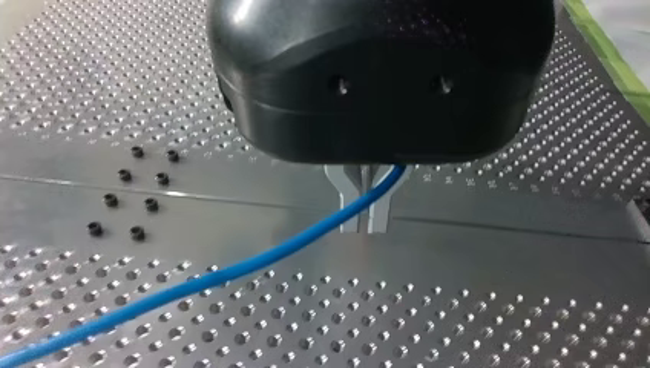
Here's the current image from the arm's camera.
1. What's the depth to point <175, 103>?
466 millimeters
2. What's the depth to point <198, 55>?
538 millimeters
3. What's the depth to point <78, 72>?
486 millimeters
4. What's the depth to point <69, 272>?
312 millimeters
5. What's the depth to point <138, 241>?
336 millimeters
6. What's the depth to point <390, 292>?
328 millimeters
